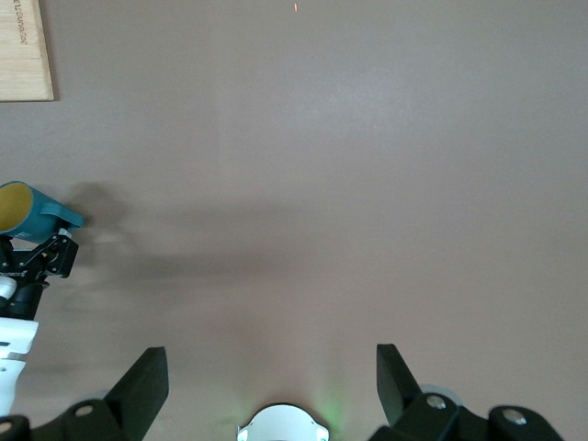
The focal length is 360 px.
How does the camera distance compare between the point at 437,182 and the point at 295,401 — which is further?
the point at 295,401

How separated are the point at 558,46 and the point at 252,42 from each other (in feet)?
1.625

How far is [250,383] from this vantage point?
71.7cm

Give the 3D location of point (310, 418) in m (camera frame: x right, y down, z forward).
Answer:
(0.030, 0.403, 0.724)

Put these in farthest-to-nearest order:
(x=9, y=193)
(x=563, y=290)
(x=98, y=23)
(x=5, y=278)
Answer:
(x=563, y=290) → (x=98, y=23) → (x=9, y=193) → (x=5, y=278)

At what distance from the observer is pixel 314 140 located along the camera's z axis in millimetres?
608

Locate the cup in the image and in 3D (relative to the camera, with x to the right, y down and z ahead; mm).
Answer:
[24, 209], at (-390, -17, 505)

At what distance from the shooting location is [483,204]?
63.0 cm

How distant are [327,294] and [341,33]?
1.484ft

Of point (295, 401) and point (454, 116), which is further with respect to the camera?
point (295, 401)

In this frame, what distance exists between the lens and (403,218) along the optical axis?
63.7 cm

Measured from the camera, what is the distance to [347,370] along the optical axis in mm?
707

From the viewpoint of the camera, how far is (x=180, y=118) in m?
0.602

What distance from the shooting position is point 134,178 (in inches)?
24.66

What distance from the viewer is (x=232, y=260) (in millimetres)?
658

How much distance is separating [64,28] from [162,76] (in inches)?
6.71

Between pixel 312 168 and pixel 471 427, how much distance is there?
54.2cm

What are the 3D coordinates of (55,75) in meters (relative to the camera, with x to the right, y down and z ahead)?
(-0.402, -0.244, 0.588)
